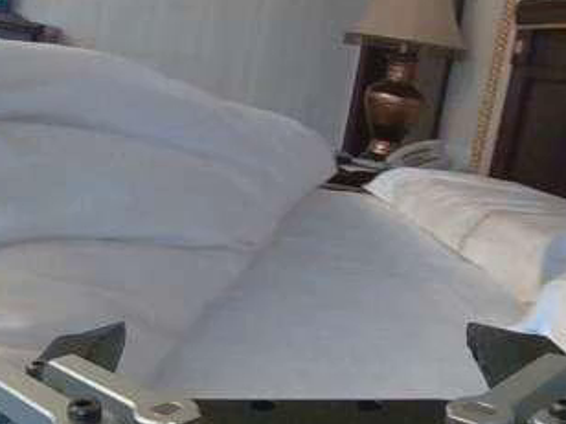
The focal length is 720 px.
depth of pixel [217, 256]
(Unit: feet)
Roughly 2.8 ft.

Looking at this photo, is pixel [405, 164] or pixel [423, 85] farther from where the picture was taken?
Pixel [423, 85] is deeper.

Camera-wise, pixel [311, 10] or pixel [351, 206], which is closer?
Closer: pixel [351, 206]

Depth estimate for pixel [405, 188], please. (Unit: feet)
The depth is 5.9 ft.

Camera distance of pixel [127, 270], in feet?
Approximately 2.2 ft.

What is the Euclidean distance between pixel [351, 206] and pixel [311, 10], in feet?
Around 7.2 ft, point to point.

